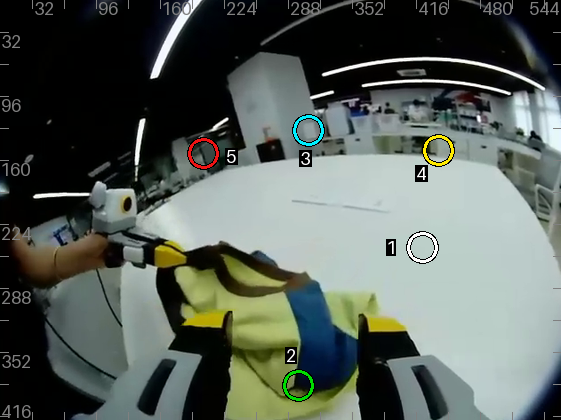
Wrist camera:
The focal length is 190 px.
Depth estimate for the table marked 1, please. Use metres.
around 0.23 metres
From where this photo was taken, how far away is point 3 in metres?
around 2.56 metres
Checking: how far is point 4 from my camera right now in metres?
around 1.42 metres
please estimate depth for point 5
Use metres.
around 5.62 metres
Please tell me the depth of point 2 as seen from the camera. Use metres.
around 0.11 metres
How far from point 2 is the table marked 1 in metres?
around 0.26 metres
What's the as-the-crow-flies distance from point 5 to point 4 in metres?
around 6.04 metres
